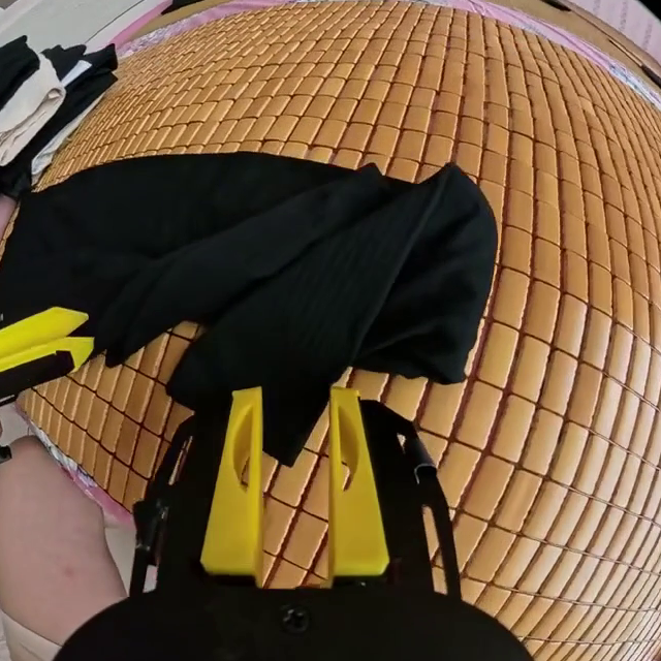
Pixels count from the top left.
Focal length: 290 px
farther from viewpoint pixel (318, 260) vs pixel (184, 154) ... pixel (184, 154)
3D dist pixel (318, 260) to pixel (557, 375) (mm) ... 175
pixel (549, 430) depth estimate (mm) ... 153
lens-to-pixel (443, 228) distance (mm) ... 188
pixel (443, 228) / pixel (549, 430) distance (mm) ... 149
